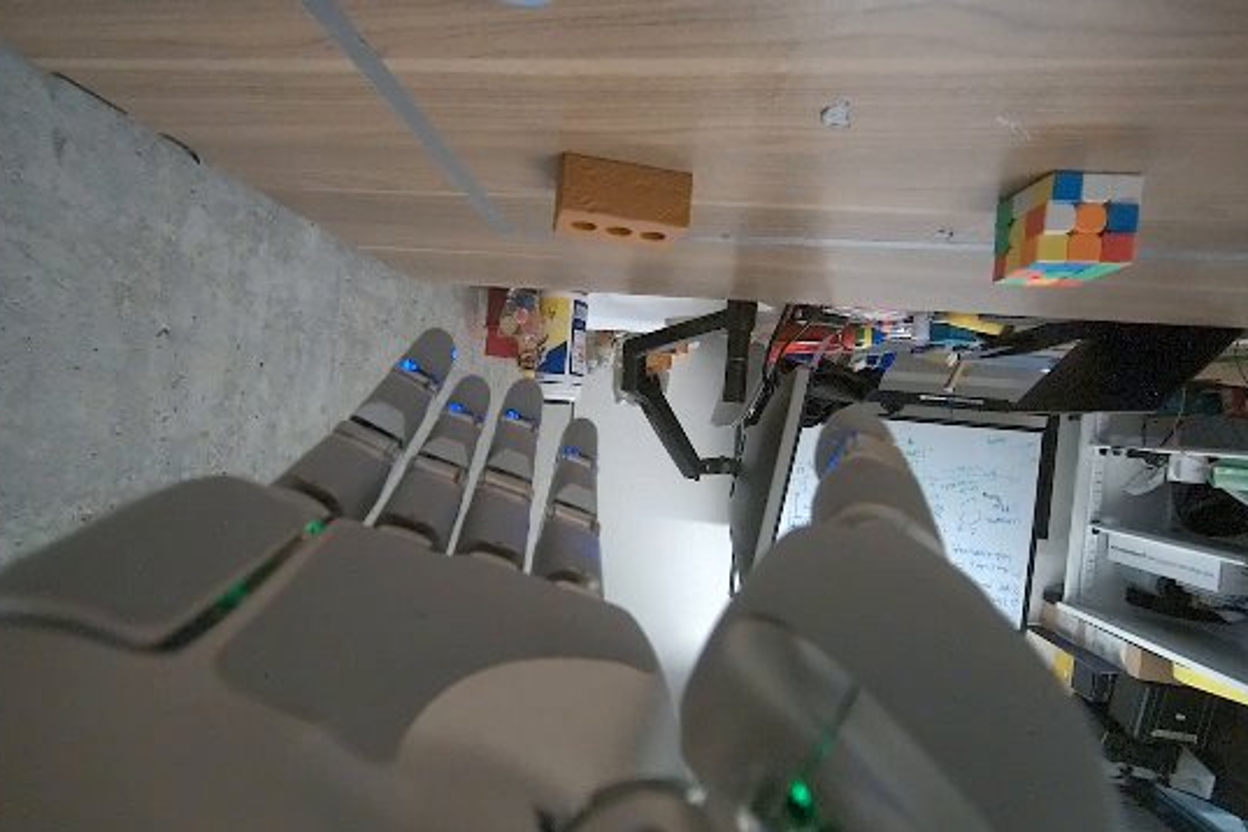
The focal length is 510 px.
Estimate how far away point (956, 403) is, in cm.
207.9
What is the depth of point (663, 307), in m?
1.139
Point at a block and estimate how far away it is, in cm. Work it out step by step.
Pixel: (624, 191)
Edge pixels: (557, 193), (691, 207)
Span in pixels = √((691 - 557)² + (207 - 193)²) = 135 px
Actual span ≈ 10.1 cm
Depth = focal length · actual span / span in pixels = 510 · 10.1 / 135 = 38.2 cm
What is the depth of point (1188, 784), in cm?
190.7
